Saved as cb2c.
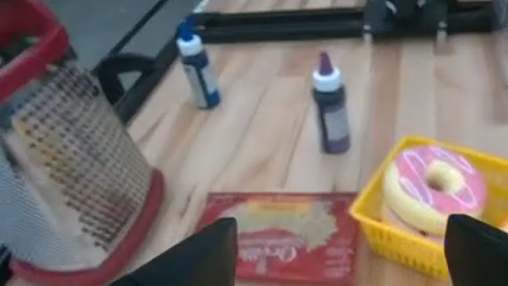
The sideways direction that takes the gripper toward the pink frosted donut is right.
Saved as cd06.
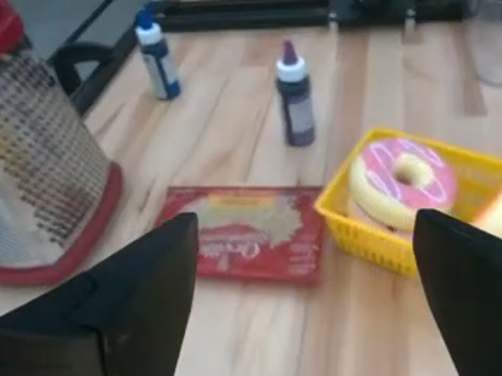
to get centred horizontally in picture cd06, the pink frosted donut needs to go left.
